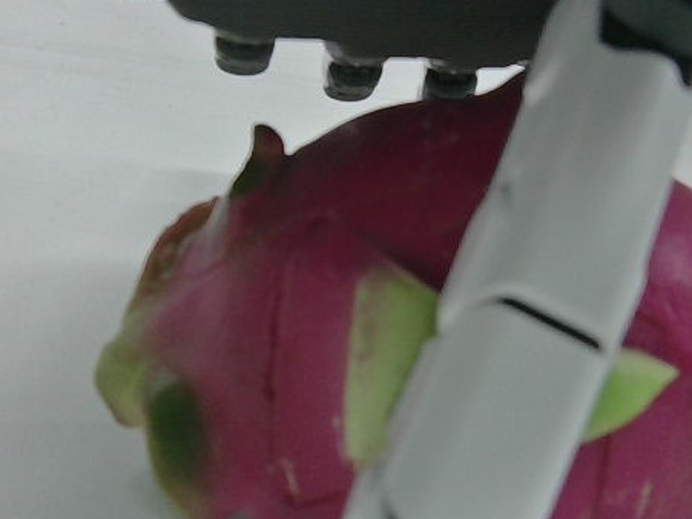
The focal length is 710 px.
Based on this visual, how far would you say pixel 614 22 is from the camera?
0.068 meters

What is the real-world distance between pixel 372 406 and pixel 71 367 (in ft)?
0.392

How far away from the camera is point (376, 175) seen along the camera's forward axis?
0.387ft

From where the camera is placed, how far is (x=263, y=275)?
0.379ft

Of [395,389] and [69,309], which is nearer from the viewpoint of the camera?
[395,389]

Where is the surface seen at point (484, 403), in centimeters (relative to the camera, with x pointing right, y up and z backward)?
(1.3, -1.4, -6.7)

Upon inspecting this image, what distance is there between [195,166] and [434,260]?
213 millimetres

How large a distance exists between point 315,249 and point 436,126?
31mm

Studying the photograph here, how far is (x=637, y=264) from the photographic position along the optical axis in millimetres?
68

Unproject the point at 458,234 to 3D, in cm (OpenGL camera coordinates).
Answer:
(1.7, 0.4, -10.9)

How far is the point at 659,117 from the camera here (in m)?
0.067

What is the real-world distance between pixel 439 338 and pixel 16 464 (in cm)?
13.3

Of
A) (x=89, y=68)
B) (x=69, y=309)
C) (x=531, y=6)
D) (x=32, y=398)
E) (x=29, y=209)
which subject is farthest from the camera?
(x=89, y=68)

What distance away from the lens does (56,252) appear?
235 millimetres

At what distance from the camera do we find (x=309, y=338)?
0.352ft

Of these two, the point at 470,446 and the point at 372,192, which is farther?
the point at 372,192

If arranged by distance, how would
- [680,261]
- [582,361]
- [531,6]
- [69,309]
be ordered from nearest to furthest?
1. [582,361]
2. [531,6]
3. [680,261]
4. [69,309]

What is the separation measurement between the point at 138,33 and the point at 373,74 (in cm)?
31.2

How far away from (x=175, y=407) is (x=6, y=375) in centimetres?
8.9

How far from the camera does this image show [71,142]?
297 mm

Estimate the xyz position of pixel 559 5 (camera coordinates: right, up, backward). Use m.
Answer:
(0.024, 0.029, -0.079)

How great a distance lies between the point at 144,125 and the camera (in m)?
0.325
